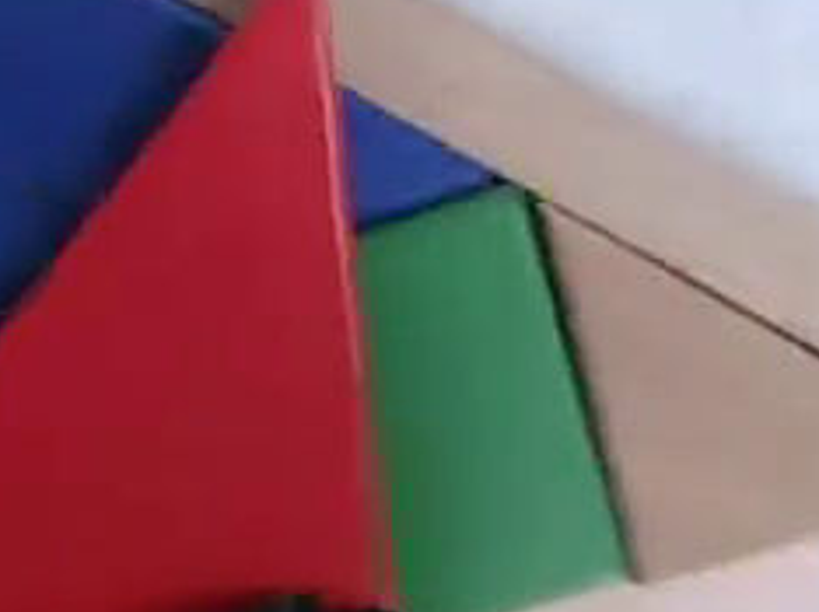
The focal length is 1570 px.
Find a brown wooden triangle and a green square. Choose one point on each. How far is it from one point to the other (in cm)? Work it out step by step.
Brown wooden triangle: at (747, 445), depth ≈ 13.6 cm
Green square: at (498, 487), depth ≈ 13.4 cm
Gap across the image ≈ 2.2 cm
Depth gap = 13.6 - 13.4 = 0.2 cm
Straight-line distance = √(gap across the image² + depth gap²) = √(2.2² + 0.2²) = 2.2 cm
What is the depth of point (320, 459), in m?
0.128
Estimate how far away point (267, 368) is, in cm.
12.7
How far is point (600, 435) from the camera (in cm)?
13.6
